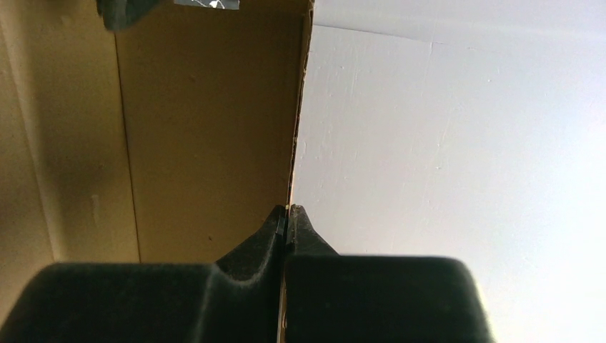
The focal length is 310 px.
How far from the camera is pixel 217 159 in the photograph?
164 millimetres

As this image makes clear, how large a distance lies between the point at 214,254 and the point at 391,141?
0.433 metres

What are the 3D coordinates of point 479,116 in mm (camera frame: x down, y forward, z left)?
(-100, 526, -300)

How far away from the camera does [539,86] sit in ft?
1.655

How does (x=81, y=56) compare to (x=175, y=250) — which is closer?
(x=81, y=56)

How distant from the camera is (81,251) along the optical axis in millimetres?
148

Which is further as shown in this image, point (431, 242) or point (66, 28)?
point (431, 242)

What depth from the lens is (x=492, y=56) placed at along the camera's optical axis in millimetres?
503

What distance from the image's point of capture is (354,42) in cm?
52.3

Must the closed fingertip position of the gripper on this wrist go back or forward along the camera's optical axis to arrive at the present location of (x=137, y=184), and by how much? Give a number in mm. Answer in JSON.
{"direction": "forward", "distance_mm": 26}

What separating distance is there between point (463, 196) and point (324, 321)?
0.603m

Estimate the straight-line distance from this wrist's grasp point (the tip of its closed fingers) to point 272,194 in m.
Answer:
0.021

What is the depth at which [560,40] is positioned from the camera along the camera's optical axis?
486mm

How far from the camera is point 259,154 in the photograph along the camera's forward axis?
6.26 inches

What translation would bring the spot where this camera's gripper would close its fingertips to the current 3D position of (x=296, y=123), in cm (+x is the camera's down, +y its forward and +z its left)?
(-4.3, 0.2, -0.5)

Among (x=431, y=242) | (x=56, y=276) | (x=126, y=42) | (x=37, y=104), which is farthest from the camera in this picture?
(x=431, y=242)

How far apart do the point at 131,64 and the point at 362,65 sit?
0.442 m

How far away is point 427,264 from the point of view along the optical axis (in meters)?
0.033

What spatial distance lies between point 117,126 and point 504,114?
573 mm

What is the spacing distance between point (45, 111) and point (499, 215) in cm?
64.2

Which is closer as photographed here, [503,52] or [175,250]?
[175,250]

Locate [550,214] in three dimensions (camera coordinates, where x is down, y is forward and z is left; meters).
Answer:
(0.070, 0.548, -0.442)

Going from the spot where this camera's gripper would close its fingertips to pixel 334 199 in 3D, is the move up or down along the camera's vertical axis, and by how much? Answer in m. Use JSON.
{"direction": "down", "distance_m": 0.030}

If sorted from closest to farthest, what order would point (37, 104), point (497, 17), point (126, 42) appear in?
point (37, 104) → point (126, 42) → point (497, 17)

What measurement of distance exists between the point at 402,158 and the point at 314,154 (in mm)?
158

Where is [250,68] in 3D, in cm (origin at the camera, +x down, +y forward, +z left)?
(-4.9, 14.5, 2.5)

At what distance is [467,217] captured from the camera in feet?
1.857
